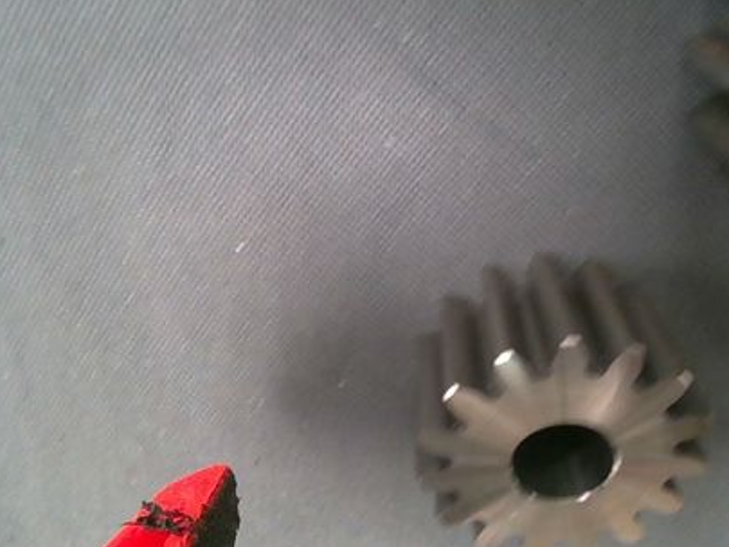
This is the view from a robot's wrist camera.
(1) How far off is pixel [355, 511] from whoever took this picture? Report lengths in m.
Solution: Along the camera's viewing axis, pixel [355, 511] is 0.138 m out.
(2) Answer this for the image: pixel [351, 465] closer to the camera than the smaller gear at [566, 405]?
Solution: no
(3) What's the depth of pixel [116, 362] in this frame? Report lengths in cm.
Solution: The distance from the camera to pixel [116, 362] is 12.2 cm.
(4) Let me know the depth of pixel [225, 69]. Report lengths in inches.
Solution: Measured from the camera, pixel [225, 69] is 3.9 in away.
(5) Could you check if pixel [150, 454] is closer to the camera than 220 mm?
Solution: yes
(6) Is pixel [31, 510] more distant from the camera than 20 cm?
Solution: no
